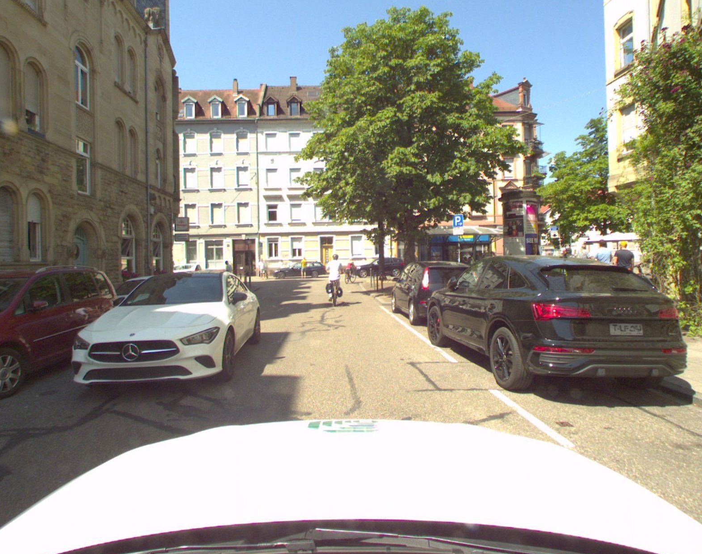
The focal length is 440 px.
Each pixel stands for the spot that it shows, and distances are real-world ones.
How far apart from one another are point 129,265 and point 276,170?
83.3ft

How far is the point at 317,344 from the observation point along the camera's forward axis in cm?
821

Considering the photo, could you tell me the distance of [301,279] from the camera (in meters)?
34.4

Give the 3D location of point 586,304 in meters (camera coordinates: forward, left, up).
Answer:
(4.64, -2.44, -0.28)

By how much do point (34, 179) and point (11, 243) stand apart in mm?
2041

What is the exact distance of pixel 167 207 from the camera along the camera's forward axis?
76.9ft

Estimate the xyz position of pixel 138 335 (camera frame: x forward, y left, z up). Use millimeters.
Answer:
(4854, 2409, -646)

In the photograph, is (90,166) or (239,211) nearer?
(90,166)

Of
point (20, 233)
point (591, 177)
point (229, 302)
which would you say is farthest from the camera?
point (591, 177)

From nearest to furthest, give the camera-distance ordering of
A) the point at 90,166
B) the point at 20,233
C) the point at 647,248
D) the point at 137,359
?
the point at 137,359 → the point at 647,248 → the point at 20,233 → the point at 90,166

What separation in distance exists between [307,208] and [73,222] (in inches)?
1164

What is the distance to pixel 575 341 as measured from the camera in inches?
184

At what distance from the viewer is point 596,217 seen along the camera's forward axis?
993 inches

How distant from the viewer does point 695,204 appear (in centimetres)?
751

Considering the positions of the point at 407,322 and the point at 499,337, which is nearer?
the point at 499,337

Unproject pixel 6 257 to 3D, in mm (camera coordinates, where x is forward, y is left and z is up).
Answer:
(11687, 9547, 541)

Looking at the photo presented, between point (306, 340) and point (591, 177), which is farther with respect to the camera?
point (591, 177)

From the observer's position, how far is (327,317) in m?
12.3

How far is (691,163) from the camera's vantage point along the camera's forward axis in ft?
26.1

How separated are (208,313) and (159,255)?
2003cm

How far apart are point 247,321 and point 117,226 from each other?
1346 cm

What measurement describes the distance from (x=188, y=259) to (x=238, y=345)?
3949 cm

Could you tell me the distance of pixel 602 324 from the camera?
4683mm
